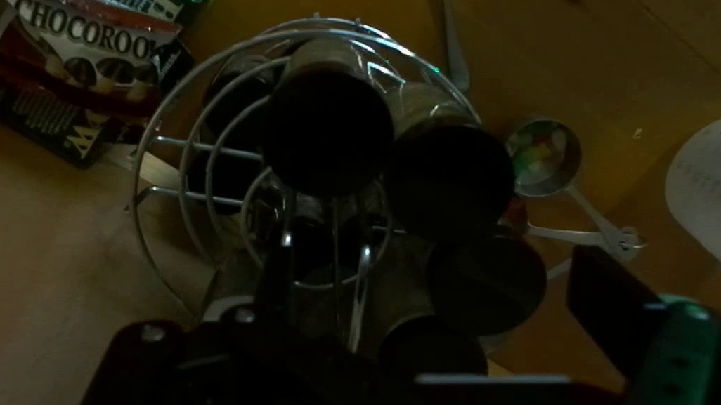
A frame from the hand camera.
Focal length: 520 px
Q: Estimate, in the real 3D scene, the distance from pixel 634,203 to pixel 1,387.
1) 460mm
2) 938mm
A: 1) 460mm
Q: Estimate, in the real 3D scene, the distance from pixel 411,15 to pixel 622,257.
1) 629mm
2) 410mm
3) 266mm
A: 3) 266mm
Q: Estimate, in the real 3D scene, the distance from pixel 697,228 to pixel 13,352.
1) 446mm
2) 635mm
3) 313mm
A: 1) 446mm
Q: Report the depth value at pixel 35,232.
1) 271mm
2) 169mm
A: 1) 271mm
Q: the camera and pixel 13,352 more than 400mm apart?
1) No
2) Yes
A: 1) No
